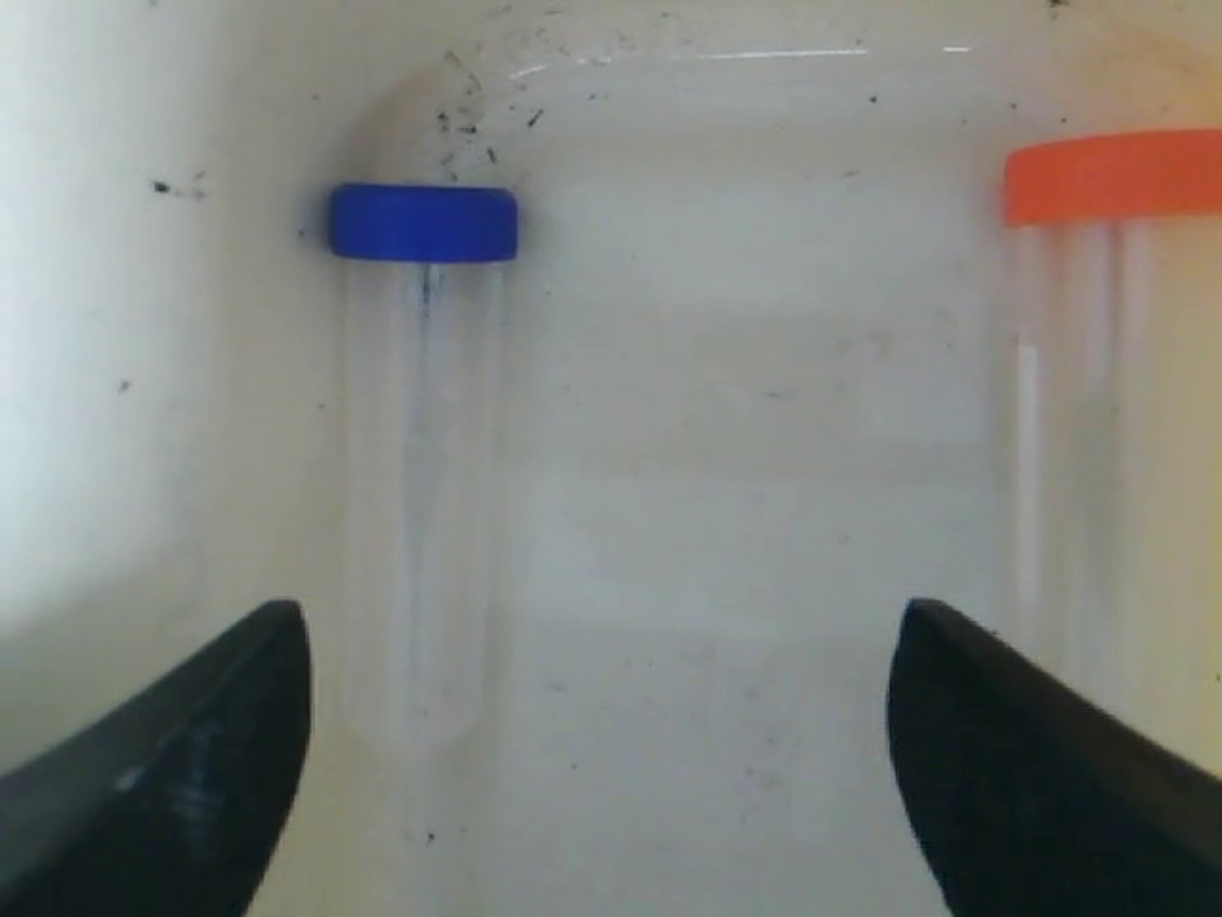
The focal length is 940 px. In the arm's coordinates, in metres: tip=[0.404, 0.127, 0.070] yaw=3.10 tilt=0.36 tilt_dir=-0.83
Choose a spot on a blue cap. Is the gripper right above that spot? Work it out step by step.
Blue cap: at (426, 224)
Where the gripper would land: (695, 537)
Error right in the picture: about -0.047 m
Error up in the picture: about 0.061 m
Picture right, in the arm's axes = (cos(yaw), sin(yaw)) = (cos(3.10), sin(3.10)) = (-0.999, 0.042)
Picture up, in the arm's axes = (-sin(yaw), cos(yaw)) = (-0.042, -0.999)
Move = error right * picture right + error up * picture up = -0.047 * (-0.999, 0.042) + 0.061 * (-0.042, -0.999) = (0.044, -0.063) m
New position = tip + move = (0.404, 0.127) + (0.044, -0.063) = (0.448, 0.064) m
Length of the move = sqrt(0.044^2 + (-0.063)^2) = 0.077 m
Lined up (within 0.02 m)? 0.077 >= 0.02, so no
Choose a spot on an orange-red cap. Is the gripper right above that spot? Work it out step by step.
Orange-red cap: at (1152, 172)
Where the gripper would land: (695, 537)
Error right in the picture: about 0.074 m
Error up in the picture: about 0.070 m
Picture right, in the arm's axes = (cos(yaw), sin(yaw)) = (cos(3.10), sin(3.10)) = (-0.999, 0.042)
Picture up, in the arm's axes = (-sin(yaw), cos(yaw)) = (-0.042, -0.999)
Move = error right * picture right + error up * picture up = 0.074 * (-0.999, 0.042) + 0.070 * (-0.042, -0.999) = (-0.077, -0.067) m
New position = tip + move = (0.404, 0.127) + (-0.077, -0.067) = (0.327, 0.060) m
Length of the move = sqrt((-0.077)^2 + (-0.067)^2) = 0.102 m
Lined up (within 0.02 m)? 0.102 >= 0.02, so no
